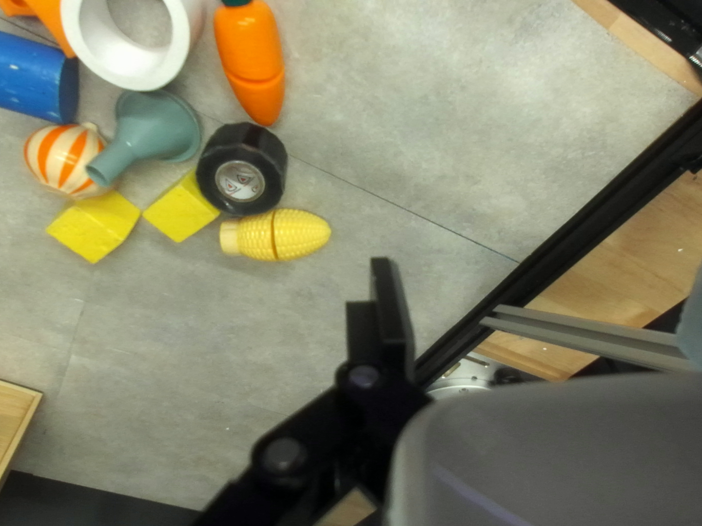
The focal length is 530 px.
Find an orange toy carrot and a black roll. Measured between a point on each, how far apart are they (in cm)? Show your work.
Orange toy carrot: pixel (243, 21), depth ~ 27.1 cm
Black roll: pixel (243, 159), depth ~ 32.4 cm
Gap in the image plane ~ 6.2 cm
Depth gap = 32.4 - 27.1 = 5.3 cm
Straight-line distance = sqrt(gap in the image plane**2 + depth gap**2) = sqrt(6.2**2 + 5.3**2) = 8.2 cm
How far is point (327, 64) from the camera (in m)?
0.315
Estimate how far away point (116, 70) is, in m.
0.284
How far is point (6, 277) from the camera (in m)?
0.455
